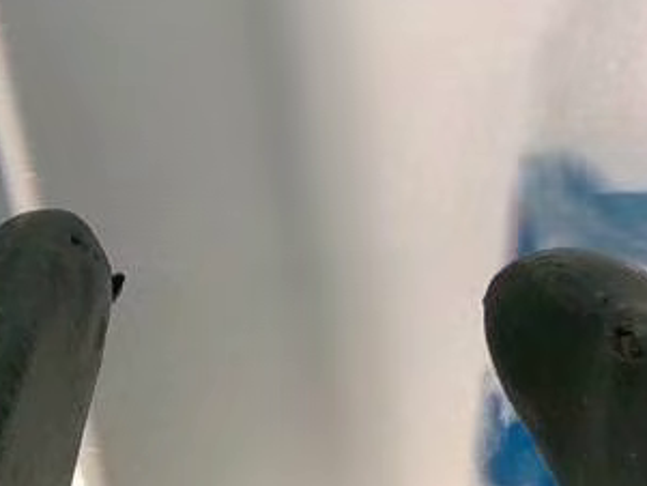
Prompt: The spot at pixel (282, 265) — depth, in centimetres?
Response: About 21.0cm.

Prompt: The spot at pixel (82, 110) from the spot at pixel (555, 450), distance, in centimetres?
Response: About 12.2cm.

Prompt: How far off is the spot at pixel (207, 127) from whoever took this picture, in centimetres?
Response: About 19.5cm.

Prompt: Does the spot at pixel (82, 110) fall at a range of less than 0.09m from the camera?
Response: No.

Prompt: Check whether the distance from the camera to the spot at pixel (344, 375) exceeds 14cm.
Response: Yes.

